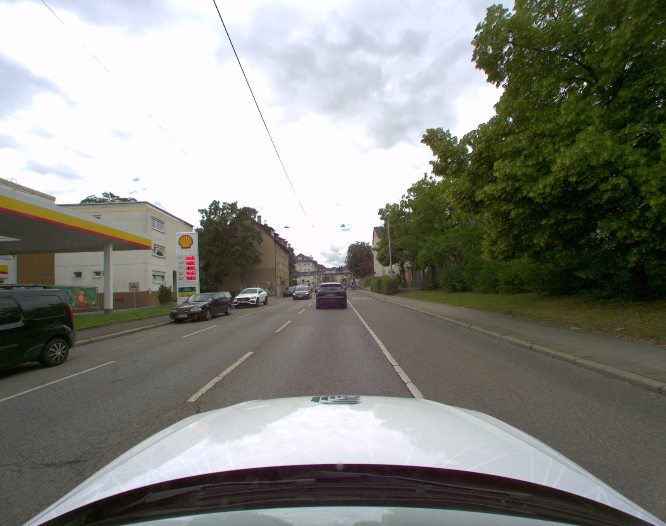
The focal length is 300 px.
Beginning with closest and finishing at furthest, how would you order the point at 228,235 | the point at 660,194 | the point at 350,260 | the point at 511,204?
the point at 660,194
the point at 511,204
the point at 228,235
the point at 350,260

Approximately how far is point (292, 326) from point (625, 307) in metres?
10.3

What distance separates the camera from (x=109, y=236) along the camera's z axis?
16.6 m

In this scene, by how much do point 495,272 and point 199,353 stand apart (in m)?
16.8

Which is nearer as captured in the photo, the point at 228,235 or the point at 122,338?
the point at 122,338

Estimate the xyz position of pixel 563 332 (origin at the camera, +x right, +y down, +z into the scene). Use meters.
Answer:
(5.67, 1.69, 7.31)

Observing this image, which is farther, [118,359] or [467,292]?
[467,292]

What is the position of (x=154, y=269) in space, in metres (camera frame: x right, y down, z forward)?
(-17.89, 0.71, 29.92)

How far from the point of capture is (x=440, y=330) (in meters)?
9.34

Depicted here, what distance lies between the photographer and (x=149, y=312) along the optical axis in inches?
710

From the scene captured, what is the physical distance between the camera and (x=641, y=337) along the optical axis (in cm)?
622

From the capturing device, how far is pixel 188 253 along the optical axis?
24222mm

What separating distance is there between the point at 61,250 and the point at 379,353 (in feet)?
79.6

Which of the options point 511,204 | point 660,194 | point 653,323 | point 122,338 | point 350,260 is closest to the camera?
point 660,194

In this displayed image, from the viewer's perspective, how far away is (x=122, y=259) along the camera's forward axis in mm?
28596

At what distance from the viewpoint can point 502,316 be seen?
1079 cm

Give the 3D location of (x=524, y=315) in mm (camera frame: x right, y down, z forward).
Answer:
(6585, 1794, 10258)

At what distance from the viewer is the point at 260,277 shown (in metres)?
52.3

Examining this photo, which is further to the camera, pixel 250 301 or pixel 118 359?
pixel 250 301

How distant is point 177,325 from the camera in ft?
46.1

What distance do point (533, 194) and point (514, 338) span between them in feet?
12.4

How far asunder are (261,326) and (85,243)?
1520 centimetres

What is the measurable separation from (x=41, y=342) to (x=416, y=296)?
22202mm
